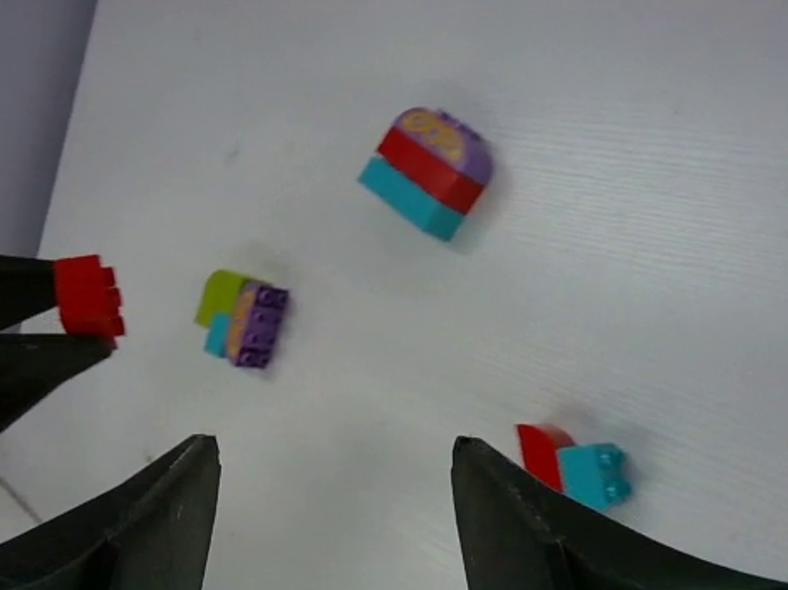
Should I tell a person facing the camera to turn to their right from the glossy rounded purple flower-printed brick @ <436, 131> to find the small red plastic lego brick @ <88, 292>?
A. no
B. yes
B
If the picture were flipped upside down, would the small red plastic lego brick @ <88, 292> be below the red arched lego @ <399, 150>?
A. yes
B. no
B
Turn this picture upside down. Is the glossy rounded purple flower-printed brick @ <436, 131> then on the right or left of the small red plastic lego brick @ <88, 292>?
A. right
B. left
B
